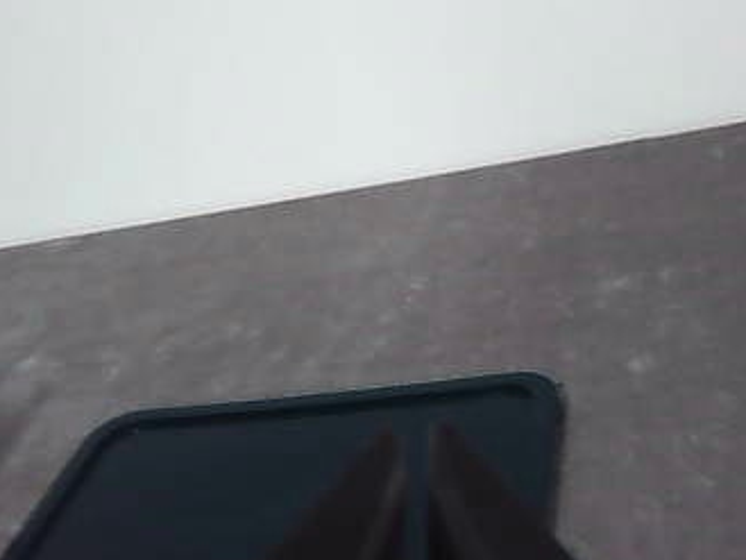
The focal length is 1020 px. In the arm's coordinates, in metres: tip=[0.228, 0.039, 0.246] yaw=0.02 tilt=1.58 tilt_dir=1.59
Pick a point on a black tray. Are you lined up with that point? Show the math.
Black tray: at (234, 524)
Spot straight below the gripper: below the picture
Error right in the picture ≈ -0.148 m
Error up in the picture ≈ 0.290 m
Picture right, in the arm's axes = (cos(yaw), sin(yaw)) = (cos(0.02), sin(0.02)) = (1.000, 0.020)
Picture up, in the arm's axes = (-sin(yaw), cos(yaw)) = (-0.020, 1.000)
Move = error right * picture right + error up * picture up = -0.148 * (1.000, 0.020) + 0.290 * (-0.020, 1.000) = (-0.154, 0.287) m
Goal = tip + move = (0.228, 0.039) + (-0.154, 0.287) = (0.074, 0.326) m
Length of the move = sqrt((-0.154)^2 + 0.287^2) = 0.326 m
Lined up (within 0.02 m)? 0.326 >= 0.02, so no
